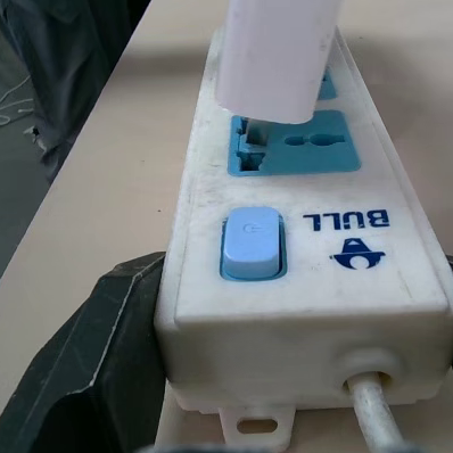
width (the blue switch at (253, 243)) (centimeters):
1.1
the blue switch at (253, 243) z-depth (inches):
3.3
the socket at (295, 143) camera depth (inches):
4.6
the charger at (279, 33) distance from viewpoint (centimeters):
8.3
